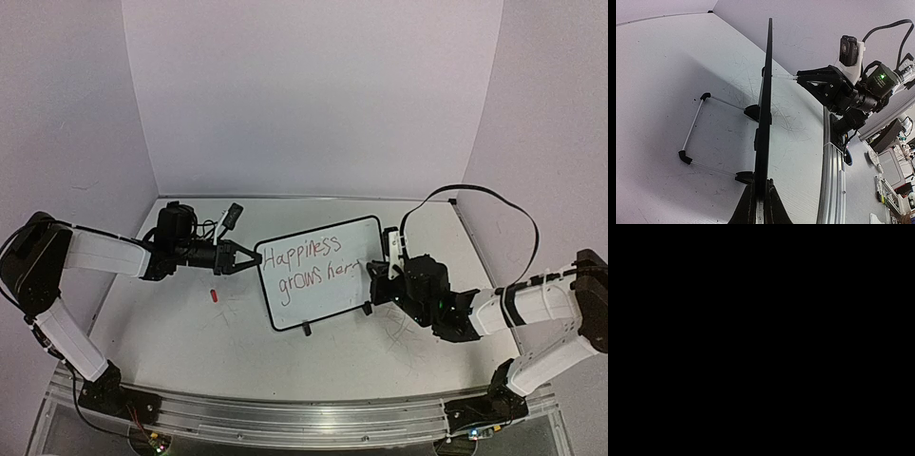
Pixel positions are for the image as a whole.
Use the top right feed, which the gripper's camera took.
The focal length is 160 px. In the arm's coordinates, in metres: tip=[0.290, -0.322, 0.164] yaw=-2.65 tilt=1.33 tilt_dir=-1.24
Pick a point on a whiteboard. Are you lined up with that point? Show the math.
Whiteboard: at (766, 84)
Spot straight below the gripper: (699, 213)
Offset right in the image: about -0.020 m (measured parallel to the ground, though from here the point appears right of the landing spot)
Offset up in the image: about 0.057 m
Image right, in the arm's axes = (cos(yaw), sin(yaw)) = (cos(-2.65), sin(-2.65)) = (-0.882, -0.472)
Image up, in the arm's axes = (-sin(yaw), cos(yaw)) = (0.472, -0.882)
Move = offset right * image right + offset up * image up = -0.020 * (-0.882, -0.472) + 0.057 * (0.472, -0.882) = (0.045, -0.041) m
Target = tip + move = (0.290, -0.322) + (0.045, -0.041) = (0.335, -0.363) m
Length of the move = sqrt(0.045^2 + (-0.041)^2) = 0.061 m
Lined up (within 0.02 m)? 0.061 >= 0.02, so no
